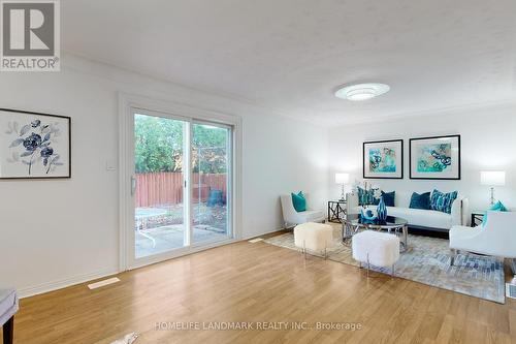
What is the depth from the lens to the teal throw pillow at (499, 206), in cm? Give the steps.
Edges: (489, 208), (507, 209)
Real size across the view ≈ 24.4 cm
Apparent size = √((507 - 489)² + (209 - 208)²) = 18 px
Focal length ≈ 260 px
Depth = focal length × real size / apparent size = 260 × 24.4 / 18 = 352.4 cm
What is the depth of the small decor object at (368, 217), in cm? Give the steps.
Edges: (359, 217), (377, 217)
Real size across the view ≈ 27.7 cm
Apparent size = 377 - 359 = 18 px
Depth = focal length × real size / apparent size = 260 × 27.7 / 18 = 400.1 cm
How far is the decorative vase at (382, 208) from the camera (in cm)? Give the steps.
Edges: (381, 197), (384, 223)
Real size across the view ≈ 41.4 cm
Apparent size = √((384 - 381)² + (223 - 197)²) = 26 px
Depth = focal length × real size / apparent size = 260 × 41.4 / 26 = 414.0 cm
